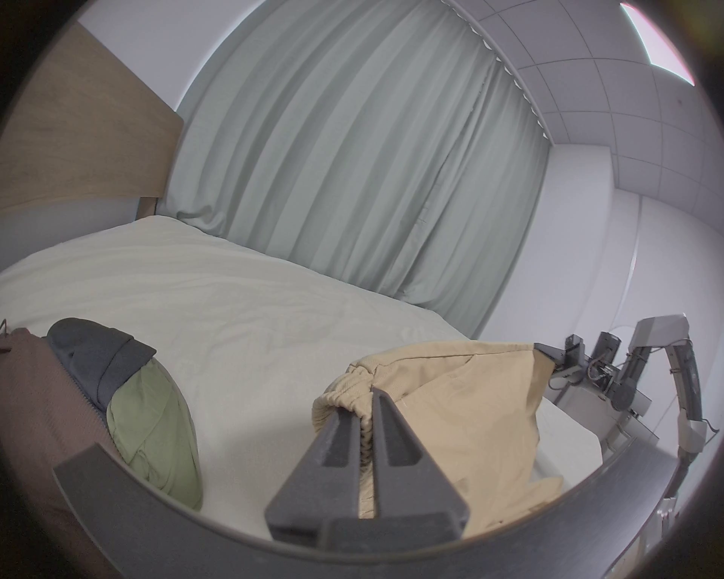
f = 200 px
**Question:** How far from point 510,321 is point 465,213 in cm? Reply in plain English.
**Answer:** The vector from point 465,213 to point 510,321 has a length of 124.0 centimeters.

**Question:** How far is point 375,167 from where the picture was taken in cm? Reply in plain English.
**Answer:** From the viewpoint of this photo, point 375,167 is 99.7 centimeters away.

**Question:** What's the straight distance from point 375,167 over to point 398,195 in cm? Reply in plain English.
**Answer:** The segment joining point 375,167 and point 398,195 has a length of 22.0 centimeters.

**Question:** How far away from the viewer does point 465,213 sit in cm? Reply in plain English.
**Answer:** Point 465,213 has a depth from the camera of 130.1 centimeters.

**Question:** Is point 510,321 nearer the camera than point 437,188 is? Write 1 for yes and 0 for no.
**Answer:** 0

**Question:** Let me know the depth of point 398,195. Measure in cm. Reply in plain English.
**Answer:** Point 398,195 has a depth from the camera of 111.3 centimeters.

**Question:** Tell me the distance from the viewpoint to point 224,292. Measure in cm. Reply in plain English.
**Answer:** Point 224,292 appears at a camera distance of 41.6 centimeters.

